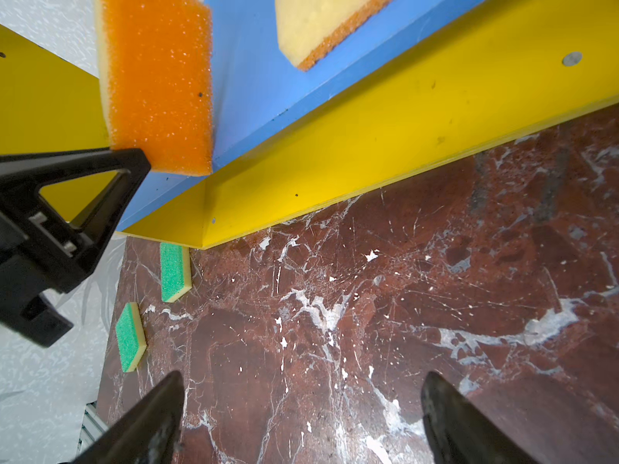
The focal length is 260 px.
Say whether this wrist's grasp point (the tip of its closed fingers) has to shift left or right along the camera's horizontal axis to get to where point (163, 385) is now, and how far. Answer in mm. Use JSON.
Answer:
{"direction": "left", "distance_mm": 42}

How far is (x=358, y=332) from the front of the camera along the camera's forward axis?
0.26 metres

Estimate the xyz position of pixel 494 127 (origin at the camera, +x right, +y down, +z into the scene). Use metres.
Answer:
(0.145, -0.076, 0.212)

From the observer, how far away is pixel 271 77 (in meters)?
0.18

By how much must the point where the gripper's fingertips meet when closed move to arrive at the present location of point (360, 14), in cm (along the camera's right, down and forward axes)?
(3.0, -15.2, 3.8)

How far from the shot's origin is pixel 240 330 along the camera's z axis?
1.163 ft

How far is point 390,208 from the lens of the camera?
0.859ft

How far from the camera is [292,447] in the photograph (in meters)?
0.27

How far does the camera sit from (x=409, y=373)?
223 millimetres

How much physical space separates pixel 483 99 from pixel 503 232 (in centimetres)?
10.3

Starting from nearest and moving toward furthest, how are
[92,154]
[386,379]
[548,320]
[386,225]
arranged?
[92,154] → [548,320] → [386,379] → [386,225]

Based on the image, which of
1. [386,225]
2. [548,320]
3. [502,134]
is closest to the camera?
[548,320]

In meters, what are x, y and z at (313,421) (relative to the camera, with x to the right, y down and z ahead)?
(0.003, 0.181, 0.265)

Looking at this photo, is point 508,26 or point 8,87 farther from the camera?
point 8,87

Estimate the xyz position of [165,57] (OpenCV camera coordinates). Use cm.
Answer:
(-9.5, -10.8, 16.9)

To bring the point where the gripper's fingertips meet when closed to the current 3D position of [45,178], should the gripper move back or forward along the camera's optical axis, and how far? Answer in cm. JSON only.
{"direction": "forward", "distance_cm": 3.2}

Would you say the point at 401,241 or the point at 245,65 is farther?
the point at 401,241

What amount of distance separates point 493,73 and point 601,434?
240 millimetres

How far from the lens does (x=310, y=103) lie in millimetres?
160

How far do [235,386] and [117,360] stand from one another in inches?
16.73

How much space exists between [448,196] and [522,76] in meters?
0.10

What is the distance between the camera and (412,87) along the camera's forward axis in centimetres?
25.9

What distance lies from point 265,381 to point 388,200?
24.3cm

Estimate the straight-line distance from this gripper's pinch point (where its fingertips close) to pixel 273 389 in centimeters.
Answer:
24.5

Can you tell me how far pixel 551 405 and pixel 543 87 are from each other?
204 mm

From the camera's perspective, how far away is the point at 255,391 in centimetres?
31.8
